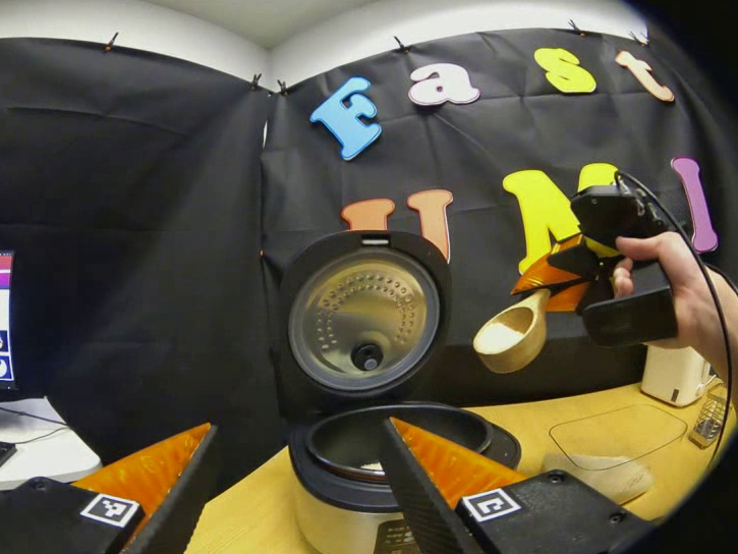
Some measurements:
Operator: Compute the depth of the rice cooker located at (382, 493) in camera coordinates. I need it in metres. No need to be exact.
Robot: 0.20
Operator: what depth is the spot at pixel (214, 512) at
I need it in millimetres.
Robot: 279
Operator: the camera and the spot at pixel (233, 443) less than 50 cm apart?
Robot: No
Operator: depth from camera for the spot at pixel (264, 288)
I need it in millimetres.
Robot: 971
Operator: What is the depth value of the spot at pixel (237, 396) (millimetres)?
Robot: 829
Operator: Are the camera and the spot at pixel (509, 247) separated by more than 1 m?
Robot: No
